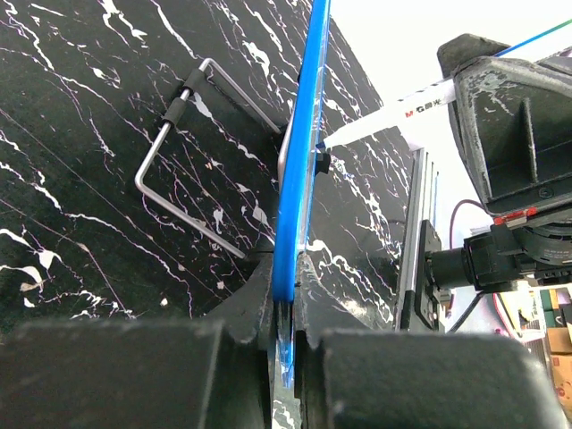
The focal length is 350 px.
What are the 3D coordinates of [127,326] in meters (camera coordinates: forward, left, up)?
(0.034, 0.016, -0.011)

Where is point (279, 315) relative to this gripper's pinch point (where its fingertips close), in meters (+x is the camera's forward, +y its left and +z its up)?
(-0.047, 0.000, -0.009)

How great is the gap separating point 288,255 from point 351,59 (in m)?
0.575

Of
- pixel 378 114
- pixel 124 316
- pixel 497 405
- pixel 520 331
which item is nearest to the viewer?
pixel 497 405

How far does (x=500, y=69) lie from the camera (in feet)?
0.421

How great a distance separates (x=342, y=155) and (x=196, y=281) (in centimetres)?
29.2

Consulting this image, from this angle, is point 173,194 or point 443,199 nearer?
point 173,194

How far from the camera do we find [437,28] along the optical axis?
0.601 metres

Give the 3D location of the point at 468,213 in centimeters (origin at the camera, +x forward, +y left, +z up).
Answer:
(89.0, -46.6, 1.2)

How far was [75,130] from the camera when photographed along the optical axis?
0.706 ft

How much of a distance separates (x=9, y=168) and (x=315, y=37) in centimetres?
17.4

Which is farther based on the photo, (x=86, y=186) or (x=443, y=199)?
(x=443, y=199)

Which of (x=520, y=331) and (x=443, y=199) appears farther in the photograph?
(x=520, y=331)

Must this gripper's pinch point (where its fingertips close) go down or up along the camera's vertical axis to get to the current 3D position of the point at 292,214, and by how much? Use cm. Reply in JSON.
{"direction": "up", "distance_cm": 2.0}

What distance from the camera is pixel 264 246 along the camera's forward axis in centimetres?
31.5

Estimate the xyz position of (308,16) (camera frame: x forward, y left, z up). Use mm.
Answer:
(504, -31, 293)

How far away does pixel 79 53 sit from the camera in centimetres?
23.0

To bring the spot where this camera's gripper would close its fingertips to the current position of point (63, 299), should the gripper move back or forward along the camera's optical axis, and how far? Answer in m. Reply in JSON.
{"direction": "forward", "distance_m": 0.039}

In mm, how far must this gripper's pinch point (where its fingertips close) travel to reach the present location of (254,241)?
161

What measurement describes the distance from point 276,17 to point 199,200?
293mm

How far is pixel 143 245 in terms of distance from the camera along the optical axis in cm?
23.0

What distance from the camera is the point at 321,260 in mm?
375

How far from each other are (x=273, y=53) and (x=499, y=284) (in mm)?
441

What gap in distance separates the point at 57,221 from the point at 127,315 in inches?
2.68

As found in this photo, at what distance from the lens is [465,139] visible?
0.157m

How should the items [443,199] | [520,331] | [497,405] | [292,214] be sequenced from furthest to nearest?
[520,331] > [443,199] > [292,214] > [497,405]

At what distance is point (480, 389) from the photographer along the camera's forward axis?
0.101 feet
